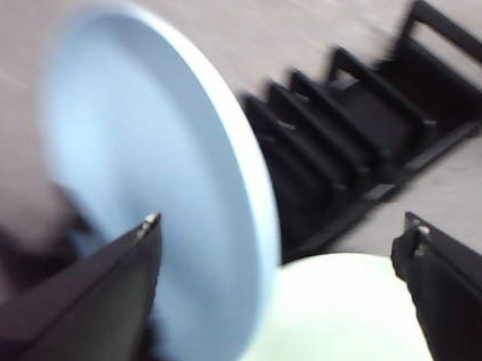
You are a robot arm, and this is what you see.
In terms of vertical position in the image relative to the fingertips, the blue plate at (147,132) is further up.
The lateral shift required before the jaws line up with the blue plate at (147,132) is 3 inches to the left.
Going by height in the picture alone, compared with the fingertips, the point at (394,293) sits lower.
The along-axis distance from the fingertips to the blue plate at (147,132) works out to 7 inches.
